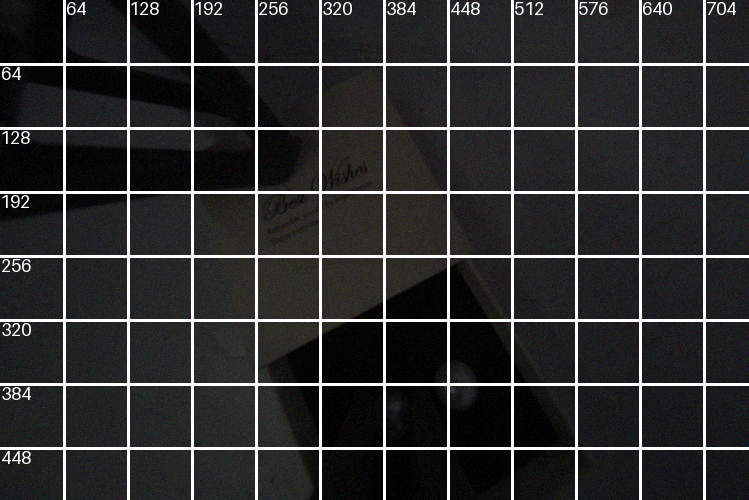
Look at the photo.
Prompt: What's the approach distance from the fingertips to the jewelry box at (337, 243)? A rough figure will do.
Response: 26 mm

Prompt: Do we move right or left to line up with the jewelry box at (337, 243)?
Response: left

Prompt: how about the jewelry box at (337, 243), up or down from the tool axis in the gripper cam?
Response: up

